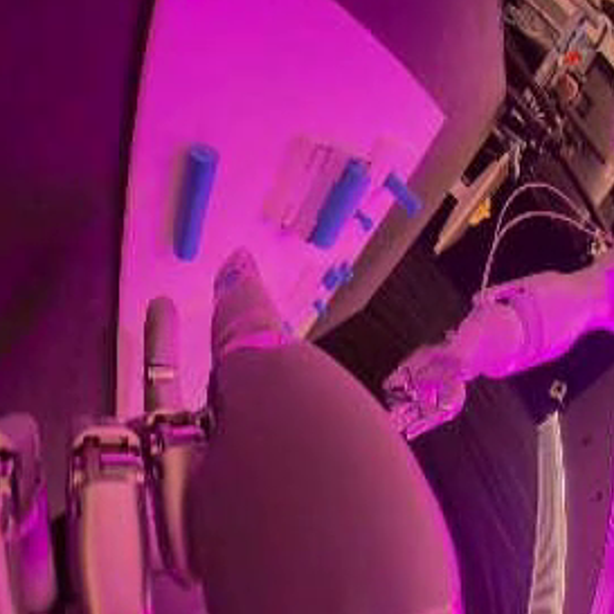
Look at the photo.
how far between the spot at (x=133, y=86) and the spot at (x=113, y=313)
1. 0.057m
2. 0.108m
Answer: 2
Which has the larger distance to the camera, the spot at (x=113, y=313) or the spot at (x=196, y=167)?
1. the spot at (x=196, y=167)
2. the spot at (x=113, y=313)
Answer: 2
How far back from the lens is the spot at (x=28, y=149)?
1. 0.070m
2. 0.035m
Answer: 1
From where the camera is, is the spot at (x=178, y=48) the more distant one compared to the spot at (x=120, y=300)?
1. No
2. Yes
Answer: 1
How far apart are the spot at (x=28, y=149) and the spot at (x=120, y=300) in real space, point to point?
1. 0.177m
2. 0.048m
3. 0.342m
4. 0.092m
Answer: 4
